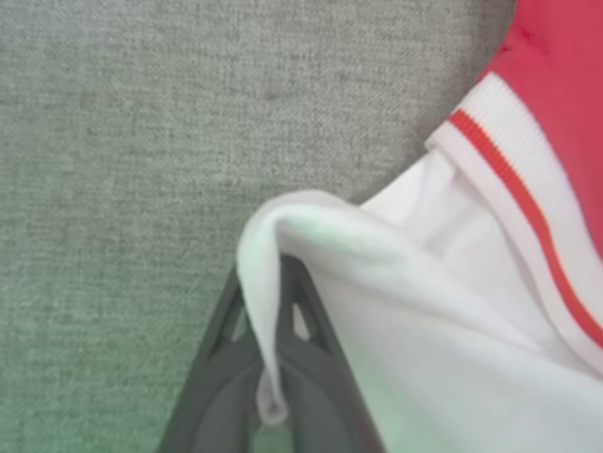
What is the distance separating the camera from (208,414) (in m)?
0.067

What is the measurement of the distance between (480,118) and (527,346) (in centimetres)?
4.5

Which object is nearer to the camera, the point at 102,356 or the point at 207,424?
the point at 207,424

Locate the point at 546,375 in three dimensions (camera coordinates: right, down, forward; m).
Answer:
(0.045, 0.028, 0.102)

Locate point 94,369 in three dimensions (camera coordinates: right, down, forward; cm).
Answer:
(-3.9, 2.7, 10.0)

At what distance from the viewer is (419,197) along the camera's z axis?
0.108 m

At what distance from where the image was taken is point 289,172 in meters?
0.108

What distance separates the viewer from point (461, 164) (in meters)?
0.107

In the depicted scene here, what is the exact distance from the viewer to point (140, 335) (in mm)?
102

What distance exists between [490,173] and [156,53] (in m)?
0.073

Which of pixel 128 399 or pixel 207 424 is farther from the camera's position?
pixel 128 399

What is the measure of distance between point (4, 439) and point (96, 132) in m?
0.060

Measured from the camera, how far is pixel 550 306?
10.6cm

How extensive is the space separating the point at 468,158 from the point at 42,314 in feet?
0.290

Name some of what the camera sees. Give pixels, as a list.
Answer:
- white sleeve (453, 372)

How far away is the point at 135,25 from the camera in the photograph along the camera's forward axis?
10.8cm

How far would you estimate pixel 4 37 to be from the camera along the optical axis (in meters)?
0.103
